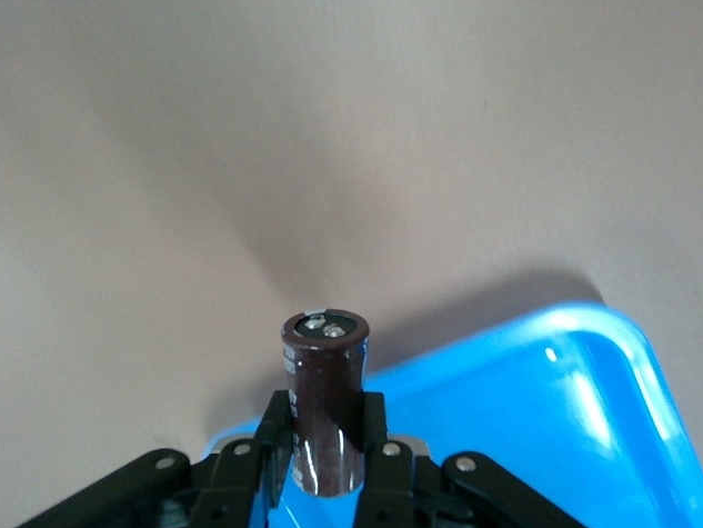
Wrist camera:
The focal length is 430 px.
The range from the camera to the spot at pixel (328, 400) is 14.0 cm.
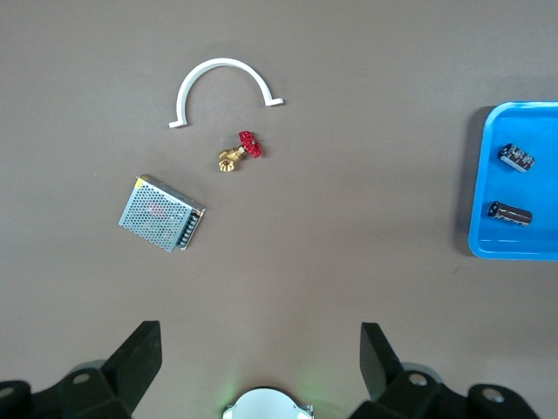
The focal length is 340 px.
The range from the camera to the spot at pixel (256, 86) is 58.0 cm.
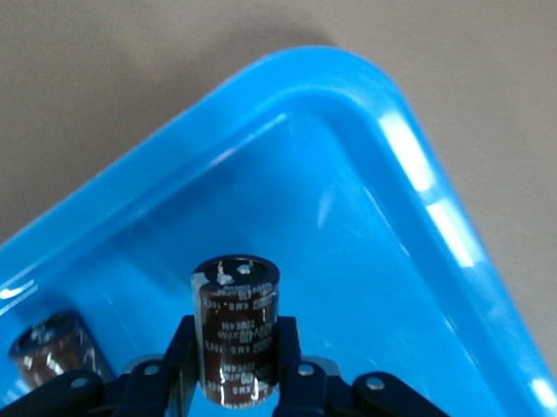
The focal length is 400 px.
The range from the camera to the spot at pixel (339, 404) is 11.1 cm.
